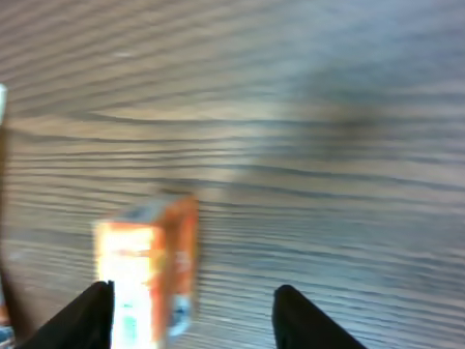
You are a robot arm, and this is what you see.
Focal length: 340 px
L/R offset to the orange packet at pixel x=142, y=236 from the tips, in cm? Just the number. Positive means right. -2.1
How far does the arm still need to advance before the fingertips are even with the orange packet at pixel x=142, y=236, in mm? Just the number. 40
